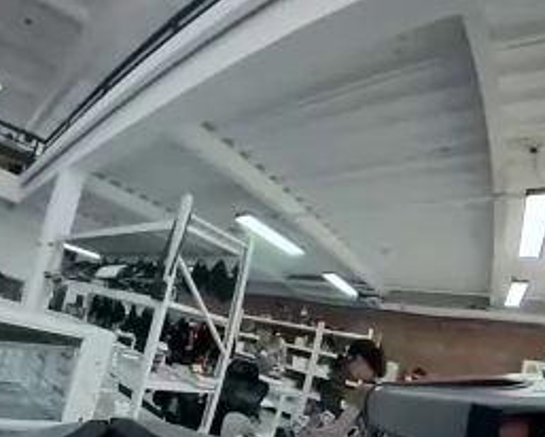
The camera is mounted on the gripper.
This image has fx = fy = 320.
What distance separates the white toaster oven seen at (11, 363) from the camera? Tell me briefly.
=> Approximately 0.58 m.
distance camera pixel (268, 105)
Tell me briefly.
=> About 2.35 m from the camera.
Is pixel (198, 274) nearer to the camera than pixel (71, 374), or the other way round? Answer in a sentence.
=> Pixel (71, 374) is closer.
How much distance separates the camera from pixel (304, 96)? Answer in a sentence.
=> The depth is 2.27 m.
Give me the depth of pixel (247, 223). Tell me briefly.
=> Looks like 3.43 m.
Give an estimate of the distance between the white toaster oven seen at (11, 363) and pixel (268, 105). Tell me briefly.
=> Straight line: 2.22 m.
